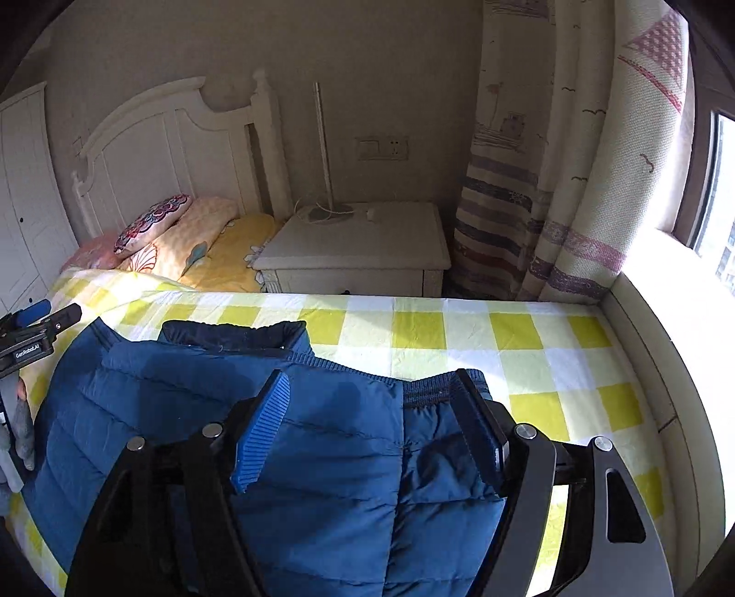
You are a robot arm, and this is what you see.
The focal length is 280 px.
(1) What is the depth value of the bed at (528,358)?
1. 13 centimetres 2. 26 centimetres
Solution: 2
(2) How much distance separates the camera from the point at (139,255)?
1. 254 centimetres 2. 485 centimetres 3. 133 centimetres 4. 70 centimetres
Solution: 4
(3) Ranking the point at (157,272) and the point at (515,472) by distance from the camera, which comes out farther?
1. the point at (515,472) 2. the point at (157,272)
Solution: 2
(4) the point at (351,339) or the point at (178,256) nearer to camera
1. the point at (178,256) 2. the point at (351,339)
Solution: 2
(5) Is the point at (371,238) or is the point at (338,422) the farther one from the camera?
1. the point at (338,422) 2. the point at (371,238)
Solution: 2
